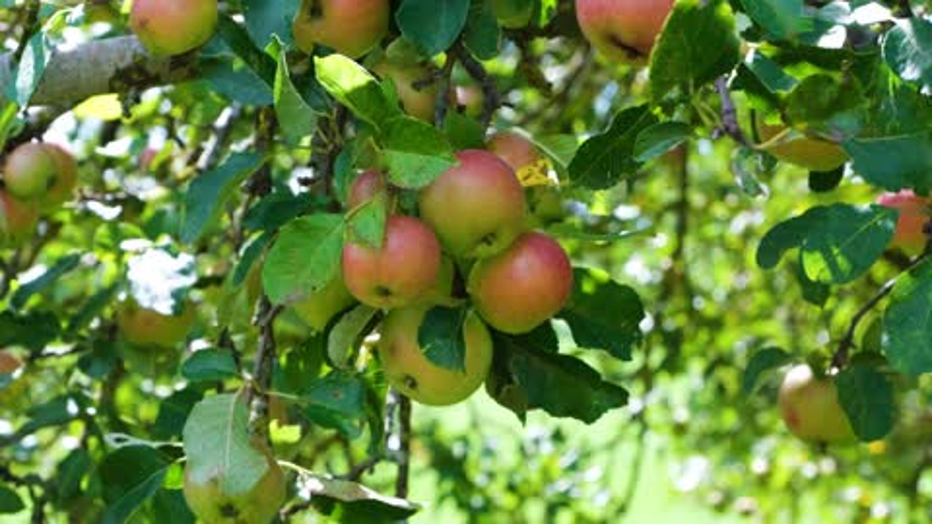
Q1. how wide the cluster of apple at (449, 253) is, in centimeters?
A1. about 13.4 cm

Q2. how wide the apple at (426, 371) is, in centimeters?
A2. about 6.8 cm

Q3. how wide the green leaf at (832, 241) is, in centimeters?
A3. about 4.5 cm

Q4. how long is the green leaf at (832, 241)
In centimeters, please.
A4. about 8.2 cm

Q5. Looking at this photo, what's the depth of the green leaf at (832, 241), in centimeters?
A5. about 129.0 cm

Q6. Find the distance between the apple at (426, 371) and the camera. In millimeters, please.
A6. about 1321 mm

